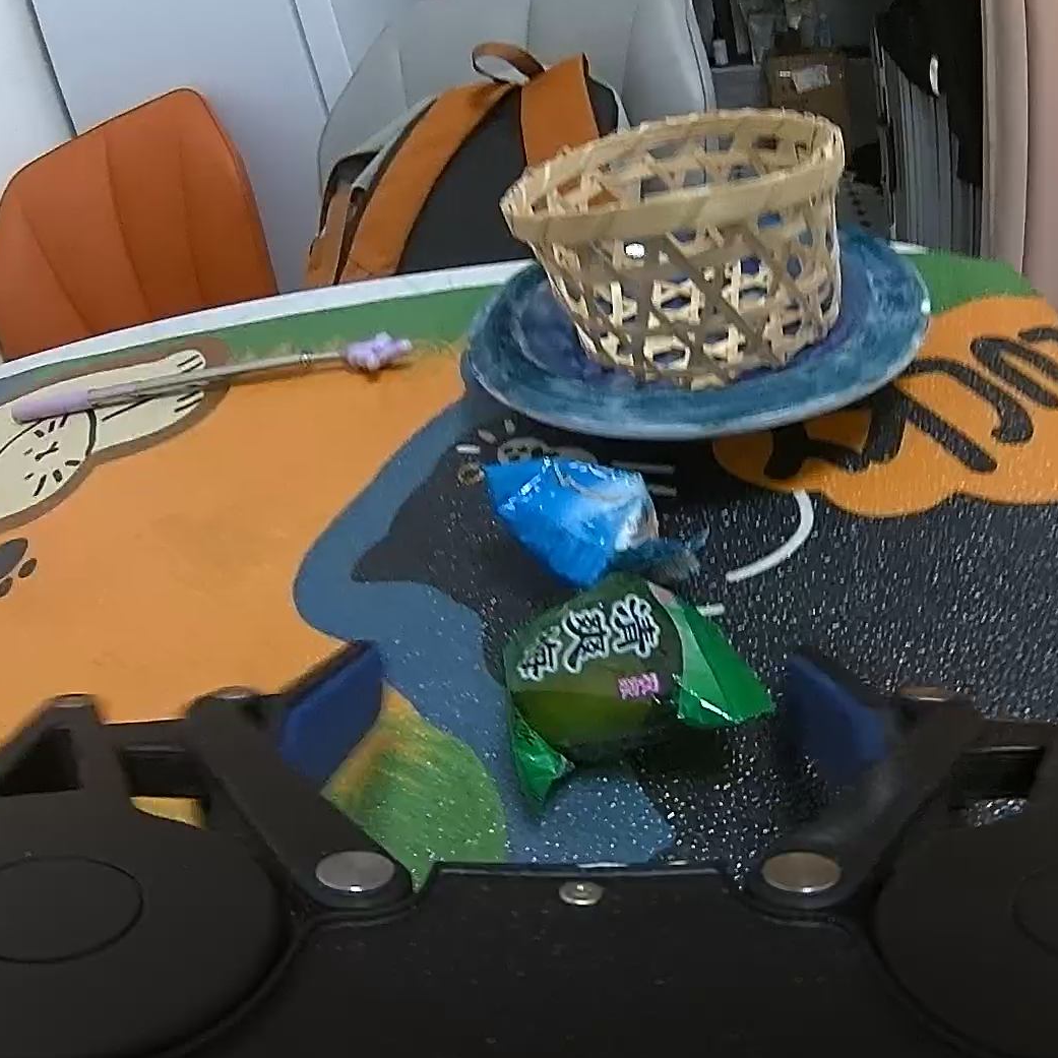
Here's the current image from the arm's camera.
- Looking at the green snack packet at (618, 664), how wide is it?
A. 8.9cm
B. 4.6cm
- B. 4.6cm
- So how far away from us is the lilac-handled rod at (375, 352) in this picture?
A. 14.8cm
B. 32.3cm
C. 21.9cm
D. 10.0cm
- B. 32.3cm
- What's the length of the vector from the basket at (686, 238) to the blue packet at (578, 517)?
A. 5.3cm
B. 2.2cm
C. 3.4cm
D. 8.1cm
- D. 8.1cm
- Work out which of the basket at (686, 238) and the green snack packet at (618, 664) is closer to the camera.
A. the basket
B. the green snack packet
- B. the green snack packet
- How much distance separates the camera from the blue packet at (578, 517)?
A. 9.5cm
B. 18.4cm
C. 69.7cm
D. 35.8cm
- B. 18.4cm
